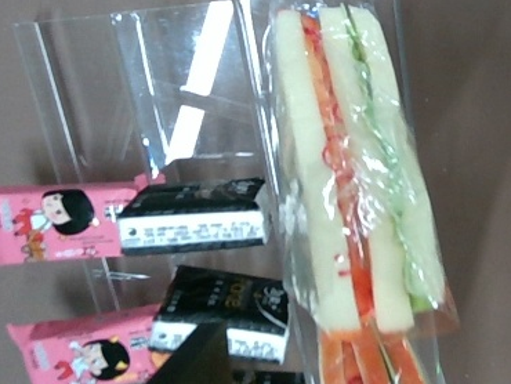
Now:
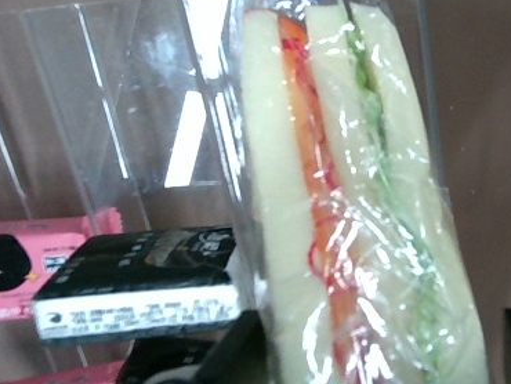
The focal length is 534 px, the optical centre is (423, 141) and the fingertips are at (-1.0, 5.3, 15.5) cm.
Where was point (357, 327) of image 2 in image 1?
[351, 191]
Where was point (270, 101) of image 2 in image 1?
[296, 64]
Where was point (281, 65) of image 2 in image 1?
[303, 43]
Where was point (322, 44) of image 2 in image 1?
[330, 31]
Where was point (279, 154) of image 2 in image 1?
[303, 95]
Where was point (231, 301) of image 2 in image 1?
[258, 223]
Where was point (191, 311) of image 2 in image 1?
[229, 230]
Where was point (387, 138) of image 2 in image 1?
[372, 89]
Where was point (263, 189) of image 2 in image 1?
[293, 116]
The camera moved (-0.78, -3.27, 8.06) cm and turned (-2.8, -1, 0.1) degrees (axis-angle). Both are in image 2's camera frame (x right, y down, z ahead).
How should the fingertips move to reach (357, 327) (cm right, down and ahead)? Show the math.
In image 1: (351, 191)
Lens distortion: small
With the camera's turn undone = (351, 191) rotated by (2.8, 1, -0.1) degrees = (361, 165)
Shift in y = 165 − 327 = -162 px
Pixels from centre = 165 − 141 = 24 px
Depth = (focal length × move down − pixels from centre × move ahead) ÷ shift = (534 × (-3.27) − 24 × 8.06) ÷ (-162) = (-1746.18 − 193.44) ÷ (-162) = -1939.62 ÷ (-162) = 12.0 cm
Right of the camera = (x − centre x) × depth ÷ focal length = (357 − 423) × 12.0 ÷ 534 = -1.5 cm
Down from the camera = (y − centre y) × depth ÷ focal length = (327 − 141) × 12.0 ÷ 534 = 4.2 cm
From the fingertips = (right, down, depth) − fingertips = (-1.5, 4.2, 12.0) − (-1.0, 5.3, 15.5) = (-0.5, -1.1, -3.5) cm
Between the fingers? maybe
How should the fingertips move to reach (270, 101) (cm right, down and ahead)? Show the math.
In image 1: (296, 64)
Lens distortion: small
With the camera's turn undone = (296, 64) rotated by (2.8, 1, -0.1) degrees = (305, 38)
Shift in y = 38 − 101 = -63 px
Pixels from centre = 38 − 141 = -103 px
Depth = (focal length × move down − pixels from centre × move ahead) ÷ shift = (534 × (-3.27) − (-103) × 8.06) ÷ (-63) = (-1746.18 − (-830.18)) ÷ (-63) = -916 ÷ (-63) = 14.5 cm
Right of the camera = (x − centre x) × depth ÷ focal length = (270 − 423) × 14.5 ÷ 534 = -4.2 cm
Down from the camera = (y − centre y) × depth ÷ focal length = (101 − 141) × 14.5 ÷ 534 = -1.1 cm
From the fingertips = (right, down, depth) − fingertips = (-4.2, -1.1, 14.5) − (-1.0, 5.3, 15.5) = (-3.2, -6.4, -1.0) cm
Between the fingers? no
